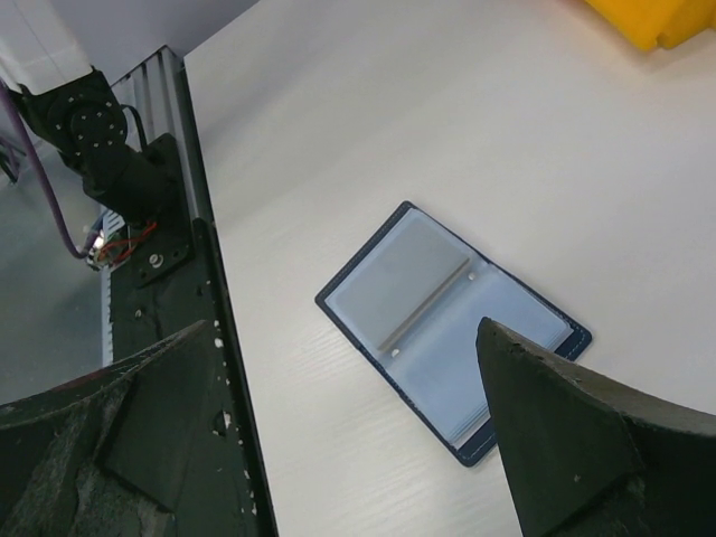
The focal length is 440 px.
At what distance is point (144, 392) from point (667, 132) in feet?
1.051

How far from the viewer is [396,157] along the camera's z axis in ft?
1.180

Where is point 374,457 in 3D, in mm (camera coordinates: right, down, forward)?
(10, 113, 267)

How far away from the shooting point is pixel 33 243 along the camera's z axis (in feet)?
1.816

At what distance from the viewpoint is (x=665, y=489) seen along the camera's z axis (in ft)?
0.202

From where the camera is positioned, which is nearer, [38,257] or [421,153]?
[421,153]

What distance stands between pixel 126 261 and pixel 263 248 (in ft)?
0.552

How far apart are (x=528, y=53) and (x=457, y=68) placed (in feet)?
0.189

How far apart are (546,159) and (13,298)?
59.0 cm

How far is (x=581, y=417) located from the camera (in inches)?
3.28

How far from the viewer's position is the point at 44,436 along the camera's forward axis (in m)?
0.065

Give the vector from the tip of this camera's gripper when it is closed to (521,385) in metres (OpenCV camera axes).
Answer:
(0.046, 0.009, -0.037)

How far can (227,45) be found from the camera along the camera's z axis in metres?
0.564

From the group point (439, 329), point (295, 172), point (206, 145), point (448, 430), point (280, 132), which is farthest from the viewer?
point (206, 145)

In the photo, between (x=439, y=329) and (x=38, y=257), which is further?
(x=38, y=257)

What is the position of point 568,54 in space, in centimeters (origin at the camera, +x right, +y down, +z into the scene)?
(16.0, -16.6, 32.9)

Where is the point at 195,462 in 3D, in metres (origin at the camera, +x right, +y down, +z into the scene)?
(-0.118, 0.138, 0.316)

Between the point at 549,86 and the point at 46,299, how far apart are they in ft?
1.785

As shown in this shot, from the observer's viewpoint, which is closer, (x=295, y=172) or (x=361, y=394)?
(x=361, y=394)

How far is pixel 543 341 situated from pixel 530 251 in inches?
2.42

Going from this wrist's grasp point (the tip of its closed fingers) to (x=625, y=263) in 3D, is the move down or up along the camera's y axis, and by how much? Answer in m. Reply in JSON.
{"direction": "up", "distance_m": 0.025}

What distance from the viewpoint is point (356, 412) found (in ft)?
0.930

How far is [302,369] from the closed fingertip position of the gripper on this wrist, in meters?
0.176

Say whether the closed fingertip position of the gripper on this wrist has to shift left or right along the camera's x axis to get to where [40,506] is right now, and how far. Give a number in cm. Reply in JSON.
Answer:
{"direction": "left", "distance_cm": 4.4}

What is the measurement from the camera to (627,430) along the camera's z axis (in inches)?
2.75

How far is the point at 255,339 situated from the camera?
1.128 feet

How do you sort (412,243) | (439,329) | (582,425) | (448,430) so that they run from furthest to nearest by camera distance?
1. (412,243)
2. (439,329)
3. (448,430)
4. (582,425)
